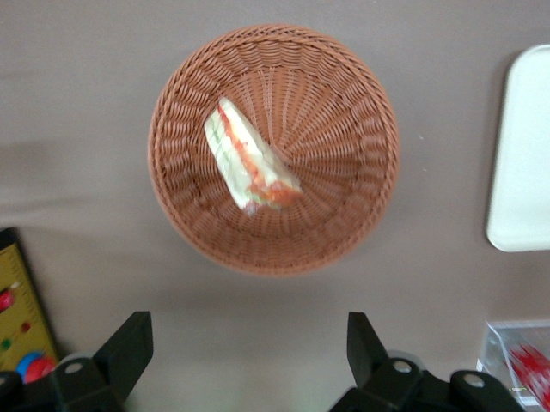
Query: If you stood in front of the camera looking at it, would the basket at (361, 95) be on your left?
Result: Yes
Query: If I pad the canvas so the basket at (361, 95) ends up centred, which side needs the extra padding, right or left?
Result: Right
